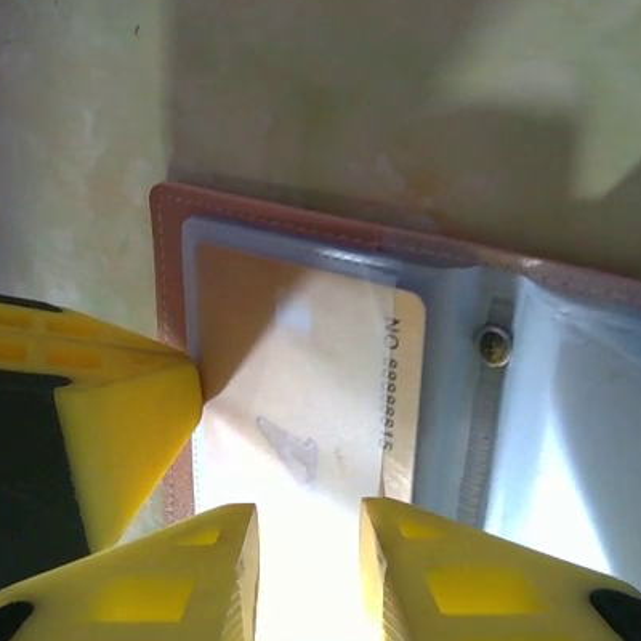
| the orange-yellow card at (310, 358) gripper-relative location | 0.1 centimeters to the right, 1.1 centimeters up and 3.1 centimeters forward |
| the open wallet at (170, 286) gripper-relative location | 3.1 centimeters to the left, 1.1 centimeters up and 6.3 centimeters forward |
